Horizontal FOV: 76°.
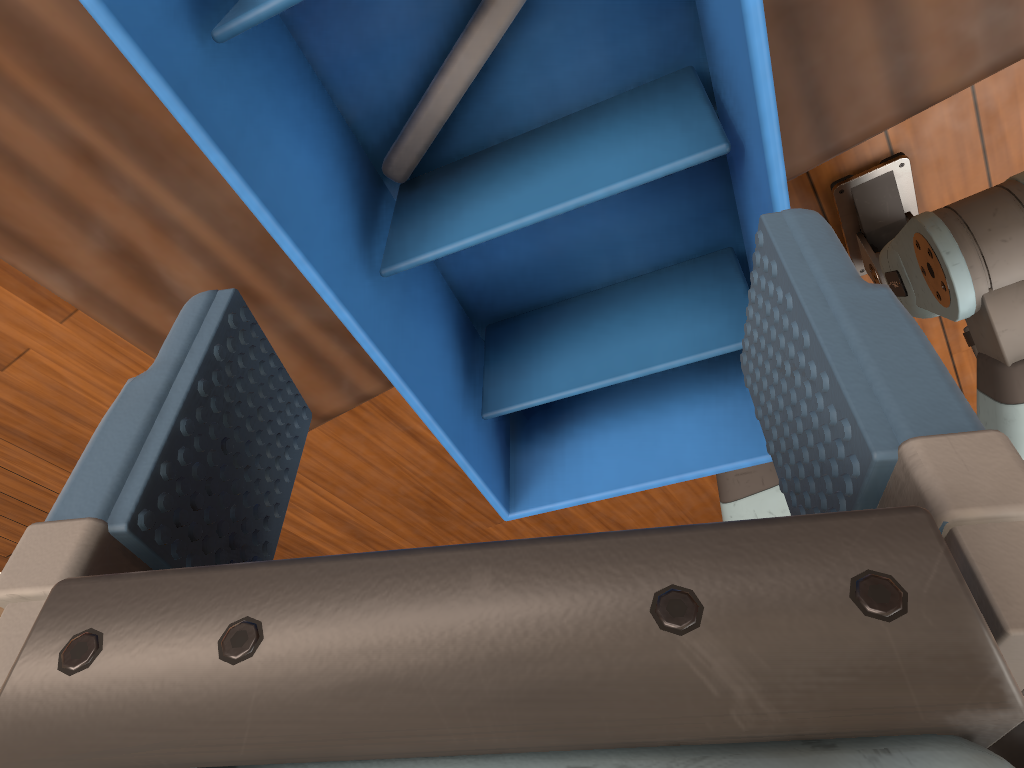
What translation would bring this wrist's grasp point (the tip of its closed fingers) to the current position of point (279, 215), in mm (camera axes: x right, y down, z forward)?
(-70, -41, 71)

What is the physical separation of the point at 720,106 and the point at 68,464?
80.04 inches

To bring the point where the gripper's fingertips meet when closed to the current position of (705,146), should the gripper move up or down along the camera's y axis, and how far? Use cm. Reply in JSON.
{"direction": "up", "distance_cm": 6.5}

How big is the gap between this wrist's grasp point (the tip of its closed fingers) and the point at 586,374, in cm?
16.7

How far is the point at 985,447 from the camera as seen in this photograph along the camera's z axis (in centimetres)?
7.2

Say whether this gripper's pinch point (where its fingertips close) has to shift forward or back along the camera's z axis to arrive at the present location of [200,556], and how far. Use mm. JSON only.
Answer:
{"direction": "back", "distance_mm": 28}

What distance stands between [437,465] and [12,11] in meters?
1.579

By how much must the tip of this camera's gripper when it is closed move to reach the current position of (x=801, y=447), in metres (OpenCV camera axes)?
(0.047, 0.021, -0.030)

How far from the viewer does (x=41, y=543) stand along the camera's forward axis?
0.085 metres

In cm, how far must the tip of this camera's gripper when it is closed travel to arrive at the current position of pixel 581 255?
19.5

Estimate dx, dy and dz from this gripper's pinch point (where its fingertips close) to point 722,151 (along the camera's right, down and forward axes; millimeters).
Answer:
(69, -63, 77)

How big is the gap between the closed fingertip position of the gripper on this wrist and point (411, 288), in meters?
0.160

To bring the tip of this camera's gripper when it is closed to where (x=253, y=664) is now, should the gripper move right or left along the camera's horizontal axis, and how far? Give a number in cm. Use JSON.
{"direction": "left", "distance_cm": 2.4}

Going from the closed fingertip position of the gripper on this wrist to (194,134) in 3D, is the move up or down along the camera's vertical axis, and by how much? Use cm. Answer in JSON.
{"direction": "up", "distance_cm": 5.7}

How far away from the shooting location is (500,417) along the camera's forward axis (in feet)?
1.138

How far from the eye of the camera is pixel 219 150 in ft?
0.600

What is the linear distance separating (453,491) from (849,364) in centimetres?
182.5

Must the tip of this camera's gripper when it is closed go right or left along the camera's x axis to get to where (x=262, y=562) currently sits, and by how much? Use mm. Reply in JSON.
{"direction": "left", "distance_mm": 26}

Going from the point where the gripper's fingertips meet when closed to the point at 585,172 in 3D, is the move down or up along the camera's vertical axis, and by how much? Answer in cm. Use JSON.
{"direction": "up", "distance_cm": 6.3}

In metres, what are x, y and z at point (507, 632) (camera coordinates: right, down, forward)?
(0.000, 0.024, 0.062)
